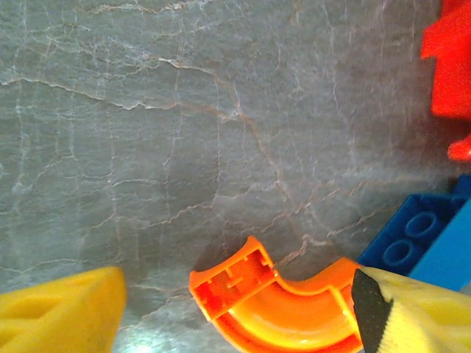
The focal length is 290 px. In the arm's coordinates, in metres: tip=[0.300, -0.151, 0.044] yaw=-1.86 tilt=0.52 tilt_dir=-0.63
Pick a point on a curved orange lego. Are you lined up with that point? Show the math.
Curved orange lego: at (276, 305)
Going straight down, the gripper lands at: (227, 269)
Offset right in the picture: about 0.020 m
Offset up in the picture: about -0.017 m
Picture right, in the arm's axes = (cos(yaw), sin(yaw)) = (cos(-1.86), sin(-1.86)) = (-0.285, -0.958)
Picture up, in the arm's axes = (-sin(yaw), cos(yaw)) = (0.958, -0.285)
Move = offset right * picture right + offset up * picture up = 0.020 * (-0.285, -0.958) + (-0.017) * (0.958, -0.285) = (-0.022, -0.014) m
New position = tip + move = (0.300, -0.151) + (-0.022, -0.014) = (0.278, -0.165) m
Length of the move = sqrt((-0.022)^2 + (-0.014)^2) = 0.026 m
Lined up (within 0.02 m)? 0.026 >= 0.02, so no
